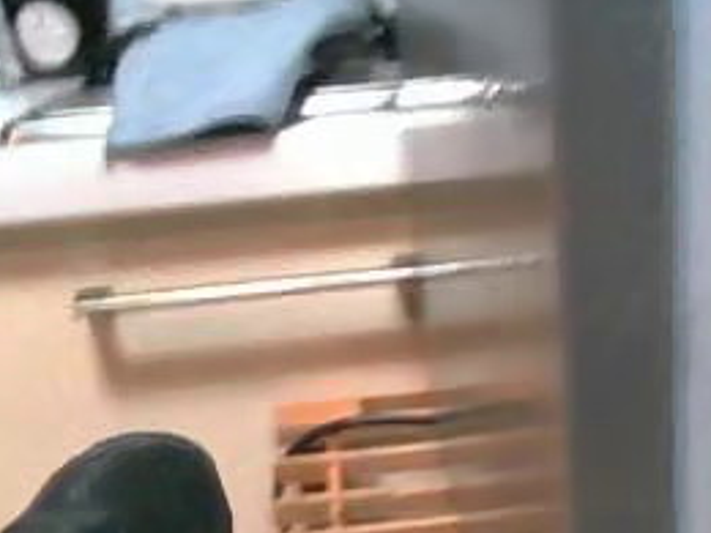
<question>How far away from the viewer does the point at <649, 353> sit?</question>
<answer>23.1 cm.</answer>
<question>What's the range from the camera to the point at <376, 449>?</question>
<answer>66.3 cm.</answer>
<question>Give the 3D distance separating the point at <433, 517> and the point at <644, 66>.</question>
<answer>38.7 cm.</answer>
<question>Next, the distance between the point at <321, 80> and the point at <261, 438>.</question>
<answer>23.4 cm.</answer>
